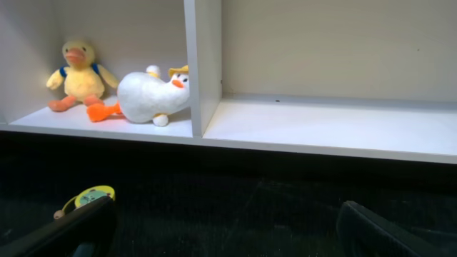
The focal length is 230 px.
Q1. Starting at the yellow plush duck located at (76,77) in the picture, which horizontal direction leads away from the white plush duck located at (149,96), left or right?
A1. left

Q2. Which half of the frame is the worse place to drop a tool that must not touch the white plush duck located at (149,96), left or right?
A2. left

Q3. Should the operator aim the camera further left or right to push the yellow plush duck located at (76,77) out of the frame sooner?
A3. right

